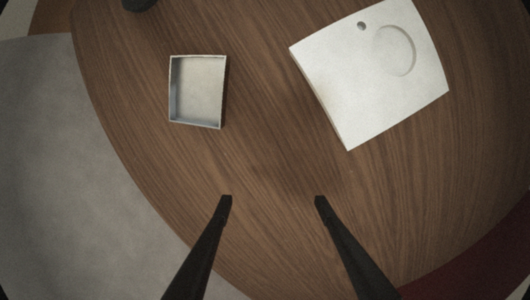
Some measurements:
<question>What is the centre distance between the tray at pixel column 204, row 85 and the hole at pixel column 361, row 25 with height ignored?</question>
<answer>19.0 cm</answer>
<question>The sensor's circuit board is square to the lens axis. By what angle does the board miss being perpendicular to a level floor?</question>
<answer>66 degrees</answer>
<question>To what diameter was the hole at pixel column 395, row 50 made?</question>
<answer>5.0 cm</answer>
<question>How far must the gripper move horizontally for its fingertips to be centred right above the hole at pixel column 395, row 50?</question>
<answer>17.5 cm</answer>
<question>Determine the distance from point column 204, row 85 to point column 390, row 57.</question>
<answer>21.1 cm</answer>
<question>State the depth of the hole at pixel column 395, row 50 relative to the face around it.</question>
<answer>0.7 cm</answer>
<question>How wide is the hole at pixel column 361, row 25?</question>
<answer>0.9 cm</answer>
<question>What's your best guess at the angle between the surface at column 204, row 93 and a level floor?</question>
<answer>0 degrees</answer>
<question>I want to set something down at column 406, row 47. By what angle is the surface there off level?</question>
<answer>0 degrees</answer>
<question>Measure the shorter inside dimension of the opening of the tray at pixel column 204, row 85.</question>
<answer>7.3 cm</answer>
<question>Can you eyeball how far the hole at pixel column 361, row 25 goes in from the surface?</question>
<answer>1.0 cm</answer>
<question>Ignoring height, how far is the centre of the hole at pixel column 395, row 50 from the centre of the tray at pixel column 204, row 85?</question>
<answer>21.9 cm</answer>
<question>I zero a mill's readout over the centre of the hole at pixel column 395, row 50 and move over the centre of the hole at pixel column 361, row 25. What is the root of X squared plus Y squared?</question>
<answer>3.9 cm</answer>
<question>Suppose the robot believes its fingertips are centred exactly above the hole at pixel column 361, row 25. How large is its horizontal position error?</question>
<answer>17.1 cm</answer>
